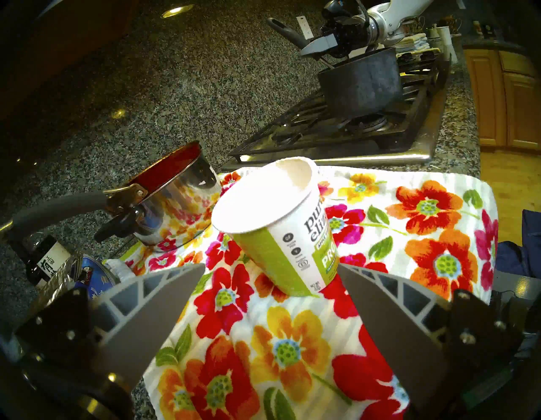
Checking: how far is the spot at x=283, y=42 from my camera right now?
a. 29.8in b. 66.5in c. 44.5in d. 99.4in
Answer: a
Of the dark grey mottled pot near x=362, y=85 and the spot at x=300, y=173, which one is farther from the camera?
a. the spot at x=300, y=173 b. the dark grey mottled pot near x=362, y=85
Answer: b
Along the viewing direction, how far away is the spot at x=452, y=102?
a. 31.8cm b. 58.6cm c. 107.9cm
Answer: a
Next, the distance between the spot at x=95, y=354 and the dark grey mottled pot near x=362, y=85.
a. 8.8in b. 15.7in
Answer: b
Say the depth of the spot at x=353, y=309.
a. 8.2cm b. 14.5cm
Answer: b
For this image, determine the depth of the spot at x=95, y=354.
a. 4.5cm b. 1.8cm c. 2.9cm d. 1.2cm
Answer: a
